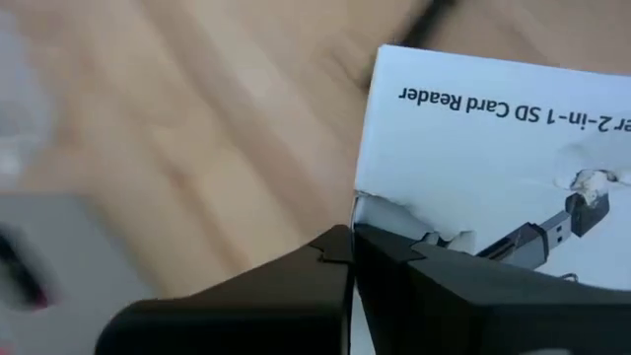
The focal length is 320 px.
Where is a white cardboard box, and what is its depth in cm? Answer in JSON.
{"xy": [487, 128], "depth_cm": 9.4}
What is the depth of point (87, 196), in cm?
22.2
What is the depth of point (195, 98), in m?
0.19
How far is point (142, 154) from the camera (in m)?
0.21
